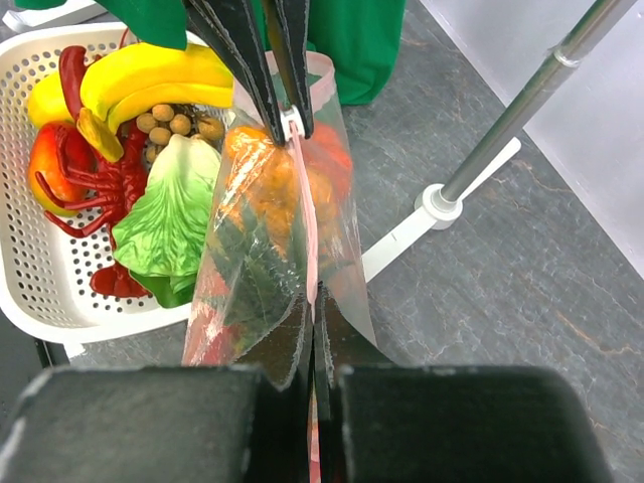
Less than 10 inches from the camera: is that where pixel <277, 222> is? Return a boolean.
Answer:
True
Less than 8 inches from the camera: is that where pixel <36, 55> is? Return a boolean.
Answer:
False
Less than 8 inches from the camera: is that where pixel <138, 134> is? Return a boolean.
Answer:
False
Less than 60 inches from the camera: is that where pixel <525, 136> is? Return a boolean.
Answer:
True
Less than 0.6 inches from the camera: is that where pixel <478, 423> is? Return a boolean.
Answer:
False
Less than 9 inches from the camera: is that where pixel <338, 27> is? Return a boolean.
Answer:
False
